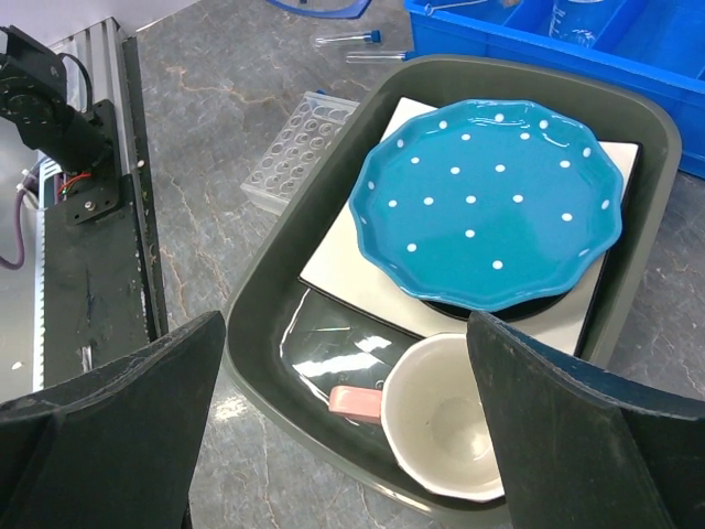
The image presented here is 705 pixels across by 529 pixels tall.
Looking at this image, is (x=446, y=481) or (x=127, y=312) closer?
(x=446, y=481)

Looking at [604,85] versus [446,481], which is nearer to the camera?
[446,481]

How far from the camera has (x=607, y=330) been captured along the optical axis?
0.874 ft

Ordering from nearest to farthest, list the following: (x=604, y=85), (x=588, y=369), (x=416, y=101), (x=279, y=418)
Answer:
(x=588, y=369) < (x=279, y=418) < (x=604, y=85) < (x=416, y=101)

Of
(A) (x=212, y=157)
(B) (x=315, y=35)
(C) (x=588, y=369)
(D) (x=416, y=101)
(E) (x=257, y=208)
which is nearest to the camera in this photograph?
(C) (x=588, y=369)

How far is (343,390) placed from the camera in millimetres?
250

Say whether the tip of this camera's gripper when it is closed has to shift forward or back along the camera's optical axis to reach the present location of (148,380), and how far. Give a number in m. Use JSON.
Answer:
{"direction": "back", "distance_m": 0.055}

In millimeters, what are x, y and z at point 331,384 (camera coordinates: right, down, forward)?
(-16, 96, 350)

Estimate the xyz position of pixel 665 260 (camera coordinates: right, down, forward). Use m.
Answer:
(0.248, -0.004, 0.335)

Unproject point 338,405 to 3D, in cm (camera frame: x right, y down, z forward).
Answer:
(-0.7, 8.0, 24.7)

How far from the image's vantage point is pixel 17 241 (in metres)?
0.52

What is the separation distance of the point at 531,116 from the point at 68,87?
648mm

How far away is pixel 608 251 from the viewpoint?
31.6cm

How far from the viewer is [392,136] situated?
0.37m

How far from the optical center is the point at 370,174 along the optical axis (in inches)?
14.29

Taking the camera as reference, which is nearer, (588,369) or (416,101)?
(588,369)

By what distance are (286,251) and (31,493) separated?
310 millimetres

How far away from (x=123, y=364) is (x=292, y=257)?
0.28 m

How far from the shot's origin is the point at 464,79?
404 mm

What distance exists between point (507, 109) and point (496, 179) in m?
0.07

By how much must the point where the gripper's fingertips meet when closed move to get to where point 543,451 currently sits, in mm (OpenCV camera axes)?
(44, 20, -56)

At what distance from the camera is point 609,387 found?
8.2 cm

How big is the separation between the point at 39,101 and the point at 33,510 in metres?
0.49

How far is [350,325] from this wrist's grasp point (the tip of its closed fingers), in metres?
0.22

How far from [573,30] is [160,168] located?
48.7 cm

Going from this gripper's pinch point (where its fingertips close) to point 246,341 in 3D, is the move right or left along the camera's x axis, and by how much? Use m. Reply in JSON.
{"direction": "left", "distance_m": 0.082}

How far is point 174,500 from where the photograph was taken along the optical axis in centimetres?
10.7
